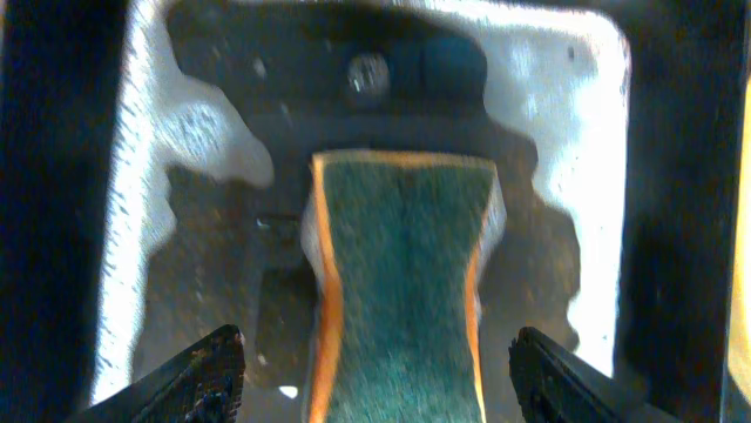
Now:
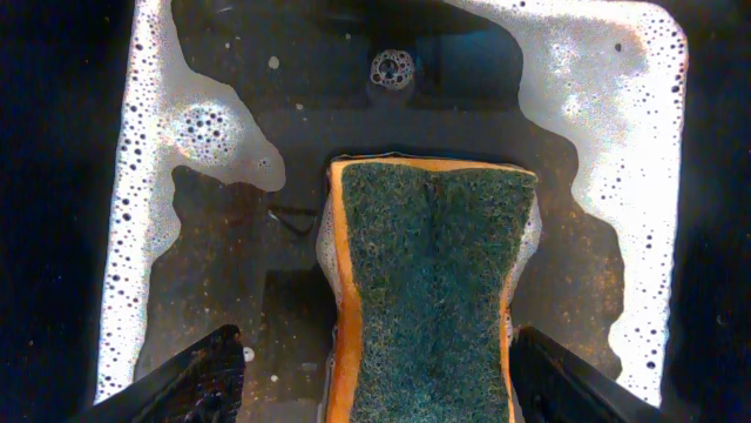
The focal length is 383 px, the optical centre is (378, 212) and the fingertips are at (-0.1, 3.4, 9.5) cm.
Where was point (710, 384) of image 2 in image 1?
[655, 355]
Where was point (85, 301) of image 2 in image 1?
[85, 289]
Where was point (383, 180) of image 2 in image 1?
[359, 171]
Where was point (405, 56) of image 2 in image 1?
[379, 60]
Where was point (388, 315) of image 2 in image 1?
[366, 292]
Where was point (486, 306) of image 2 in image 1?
[453, 283]
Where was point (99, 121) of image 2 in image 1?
[95, 119]
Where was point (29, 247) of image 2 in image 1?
[34, 236]
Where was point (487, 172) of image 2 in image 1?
[452, 163]
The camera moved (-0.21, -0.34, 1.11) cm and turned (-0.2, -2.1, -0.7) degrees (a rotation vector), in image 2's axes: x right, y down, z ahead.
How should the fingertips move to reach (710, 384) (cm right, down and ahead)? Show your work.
Same point in image 1: (655, 355)
Lens distortion: small
Corrected for the turn = (655, 355) rotated by (0.2, 2.1, 0.7) degrees = (675, 361)
Parallax in x = 675 - 710 = -35 px
Pixels from centre = 675 - 378 = 297 px
Depth = (focal length × move right - pixels from centre × move ahead) / parallax = (383 × (-0.21) - 297 × 1.11) / (-35) = (-80.43 - 329.67) / (-35) = -410.1 / (-35) = 11.7 cm
Right of the camera ≈ 10.3 cm
Down from the camera ≈ 5.3 cm
From the fingertips = (right, down, depth) - fingertips = (10.3, 5.3, 11.7) - (-0.1, 3.4, 9.5) = (10.4, 1.9, 2.2) cm
Between the fingers? no
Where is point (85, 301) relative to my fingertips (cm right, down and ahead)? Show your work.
Same point in image 1: (85, 289)
Lens distortion: small
Corrected for the turn = (85, 289) rotated by (0.2, 2.1, 0.7) degrees = (106, 282)
Parallax in x = 106 - 85 = 21 px
Pixels from centre = 106 - 378 = -272 px
Depth = (focal length × move right - pixels from centre × move ahead) / parallax = (383 × (-0.21) - (-272) × 1.11) / 21 = (-80.43 - (-301.92)) / 21 = 221.49 / 21 = 10.5 cm
Right of the camera ≈ -8.2 cm
Down from the camera ≈ 2.5 cm
From the fingertips = (right, down, depth) - fingertips = (-8.2, 2.5, 10.5) - (-0.1, 3.4, 9.5) = (-8.1, -0.9, 1.0) cm
Between the fingers? no
